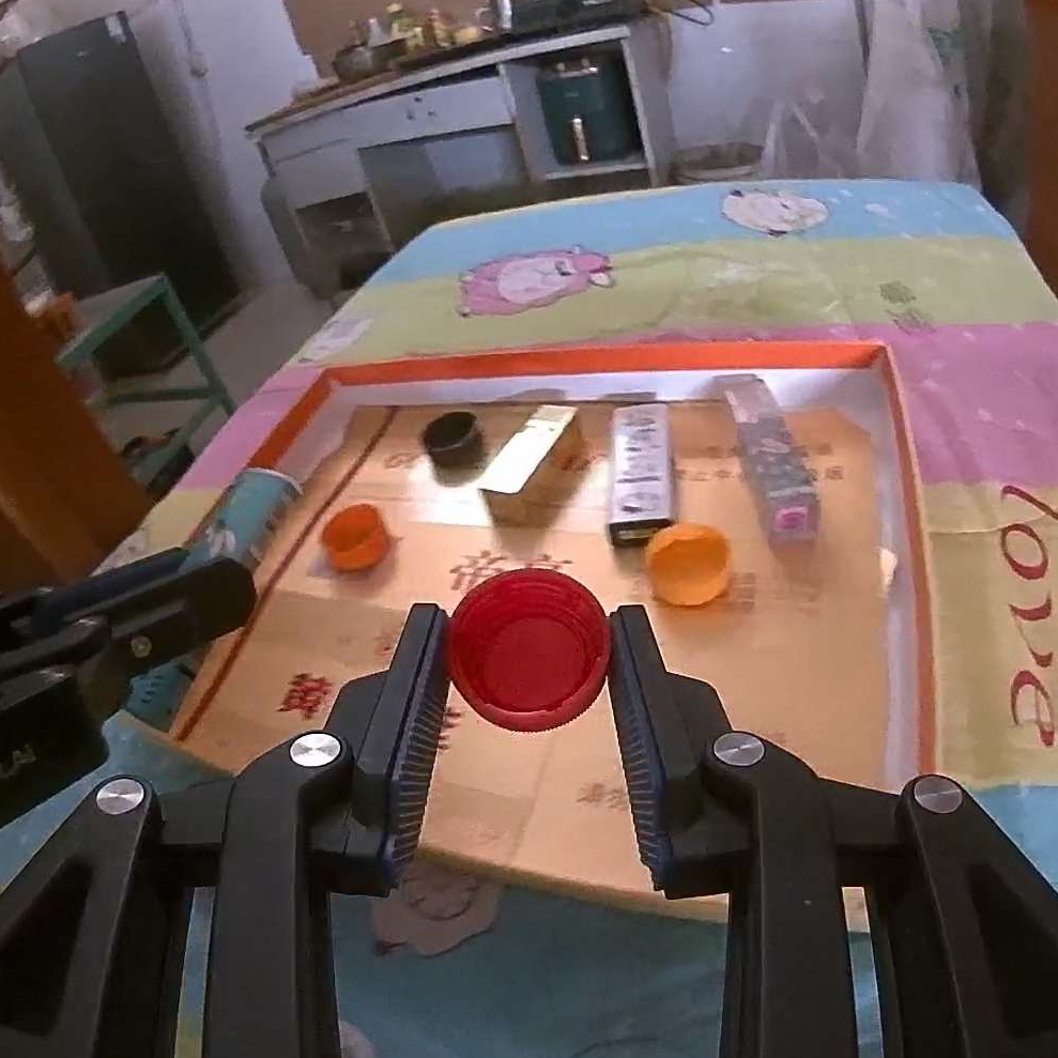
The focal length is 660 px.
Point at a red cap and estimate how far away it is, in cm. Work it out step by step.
Pixel: (531, 634)
Edge pixels: (529, 569), (529, 731)
Apparent size = 731 - 569 = 162 px
Physical size ~ 3.0 cm
Depth = focal length * physical size / apparent size = 660 * 3.0 / 162 = 12.2 cm
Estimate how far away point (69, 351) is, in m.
1.228
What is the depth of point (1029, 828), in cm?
12.4
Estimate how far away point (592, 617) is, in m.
0.115
